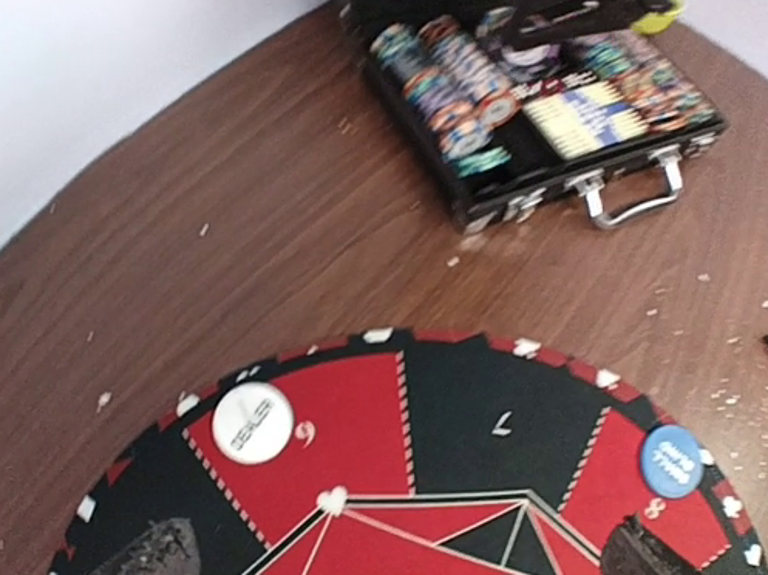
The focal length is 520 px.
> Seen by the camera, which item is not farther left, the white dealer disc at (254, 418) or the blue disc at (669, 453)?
the blue disc
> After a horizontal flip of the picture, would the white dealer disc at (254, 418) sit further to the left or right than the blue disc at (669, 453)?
right
